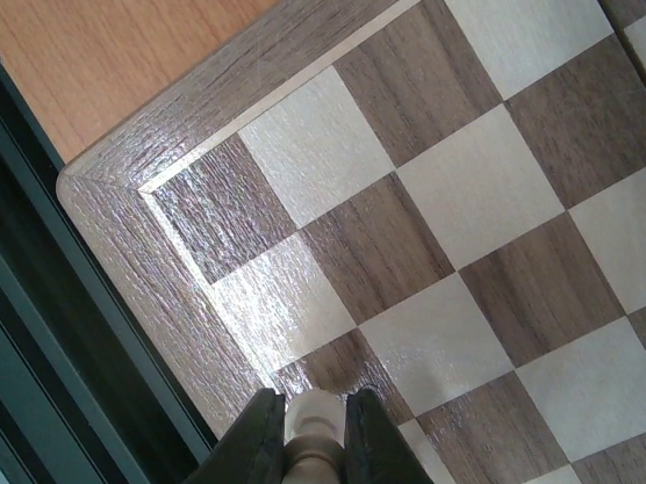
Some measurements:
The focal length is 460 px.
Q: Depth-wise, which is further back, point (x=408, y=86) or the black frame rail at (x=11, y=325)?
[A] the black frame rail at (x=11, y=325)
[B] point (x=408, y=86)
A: [A]
